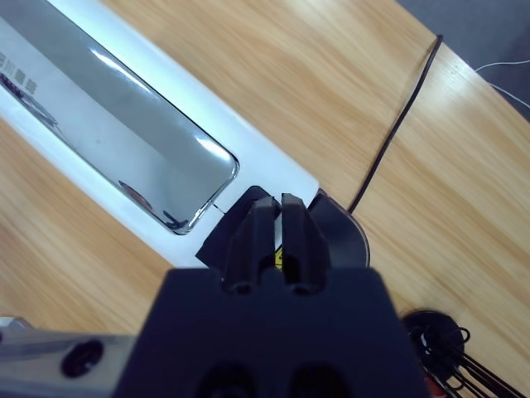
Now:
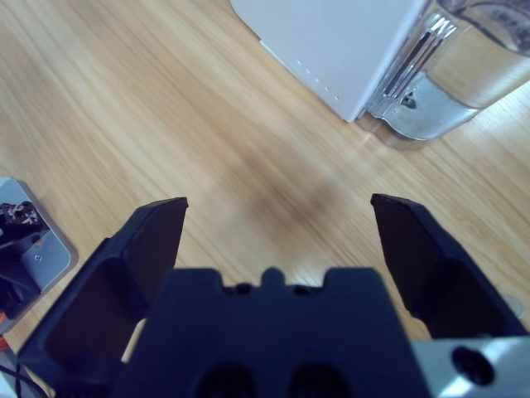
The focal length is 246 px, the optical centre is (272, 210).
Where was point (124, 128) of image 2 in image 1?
[84, 274]
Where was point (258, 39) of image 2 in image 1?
hidden
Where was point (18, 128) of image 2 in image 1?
[6, 278]
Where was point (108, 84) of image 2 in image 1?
[65, 241]
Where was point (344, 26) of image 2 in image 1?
hidden
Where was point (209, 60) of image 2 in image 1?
hidden
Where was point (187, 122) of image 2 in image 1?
[128, 265]
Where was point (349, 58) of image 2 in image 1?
hidden
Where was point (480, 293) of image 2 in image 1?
on the gripper
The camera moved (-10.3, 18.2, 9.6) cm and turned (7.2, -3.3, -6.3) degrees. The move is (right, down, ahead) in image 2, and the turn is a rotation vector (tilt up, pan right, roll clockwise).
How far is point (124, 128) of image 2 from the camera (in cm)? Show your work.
Same point in image 1: (84, 274)
Lens distortion: small
Without the rotation = (84, 274) rotated by (-7.2, 3.3, 6.3) degrees = (92, 284)
Disparity in y = 284 − 128 = 156 px
Pixels from centre = 284 − 210 = 74 px
Depth = (focal length × move down − pixels from centre × move ahead) ÷ disparity = (246 × 18.2 − 74 × 9.6) ÷ 156 = (4477.2 − 710.4) ÷ 156 = 3766.8 ÷ 156 = 24.1 cm
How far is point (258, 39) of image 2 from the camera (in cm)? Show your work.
Same point in image 1: hidden, so can't triangulate
Depth by eye ≈ 24.9 cm
